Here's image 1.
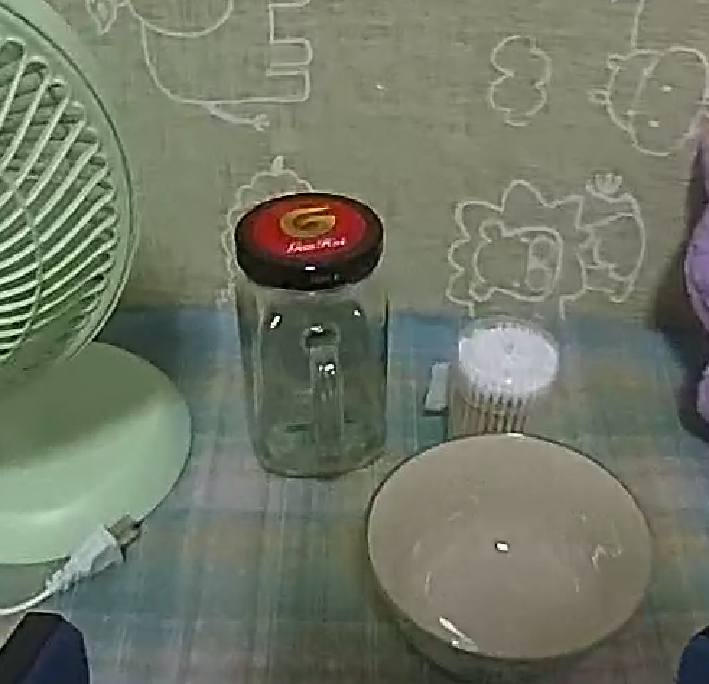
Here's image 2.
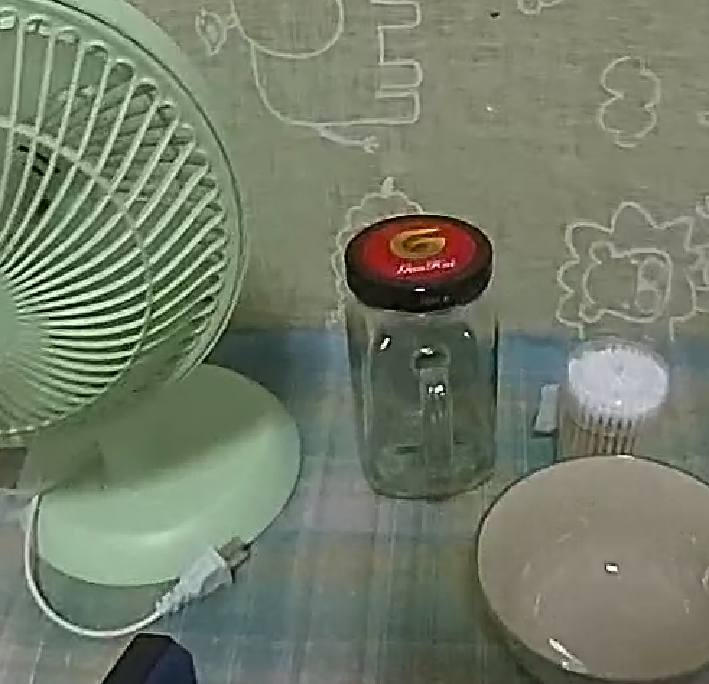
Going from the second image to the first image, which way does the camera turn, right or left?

Right.

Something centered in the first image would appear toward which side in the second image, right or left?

Right.

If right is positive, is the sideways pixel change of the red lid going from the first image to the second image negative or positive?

Positive.

